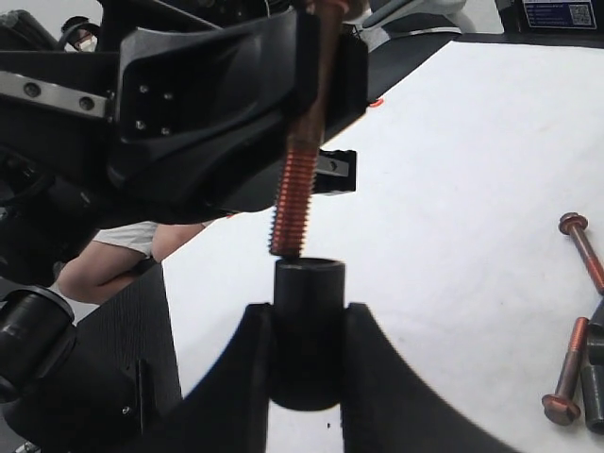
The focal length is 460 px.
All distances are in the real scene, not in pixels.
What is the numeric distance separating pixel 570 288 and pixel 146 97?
324mm

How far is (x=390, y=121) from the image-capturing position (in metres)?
0.69

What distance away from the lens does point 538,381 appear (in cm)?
30.0

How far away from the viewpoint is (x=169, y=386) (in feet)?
1.62

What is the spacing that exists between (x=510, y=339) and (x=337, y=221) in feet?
0.87

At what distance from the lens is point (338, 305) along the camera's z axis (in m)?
0.11

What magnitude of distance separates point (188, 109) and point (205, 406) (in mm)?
90

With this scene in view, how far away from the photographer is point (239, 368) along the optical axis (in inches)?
3.25

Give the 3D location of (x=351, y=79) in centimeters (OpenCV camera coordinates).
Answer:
(1.1, -3.1, 11.4)

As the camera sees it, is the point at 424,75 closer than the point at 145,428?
No

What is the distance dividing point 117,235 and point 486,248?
1.31 m

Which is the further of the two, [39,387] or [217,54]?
[39,387]

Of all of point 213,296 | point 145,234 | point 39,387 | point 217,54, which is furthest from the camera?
point 145,234

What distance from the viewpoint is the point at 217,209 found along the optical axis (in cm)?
15.8

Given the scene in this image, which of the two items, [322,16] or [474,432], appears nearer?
[474,432]

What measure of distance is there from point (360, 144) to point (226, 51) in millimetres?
566

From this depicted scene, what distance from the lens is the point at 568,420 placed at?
0.27 meters

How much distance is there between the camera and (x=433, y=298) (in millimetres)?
395

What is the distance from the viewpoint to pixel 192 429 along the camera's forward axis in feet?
0.21

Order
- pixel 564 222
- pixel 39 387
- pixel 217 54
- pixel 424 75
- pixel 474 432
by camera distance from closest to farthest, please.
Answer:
pixel 474 432, pixel 217 54, pixel 564 222, pixel 39 387, pixel 424 75

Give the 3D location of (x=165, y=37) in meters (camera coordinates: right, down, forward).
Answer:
(-0.040, -0.047, 0.128)

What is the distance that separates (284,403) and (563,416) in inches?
9.31

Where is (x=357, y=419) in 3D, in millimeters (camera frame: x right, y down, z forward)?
(9, 39, 85)
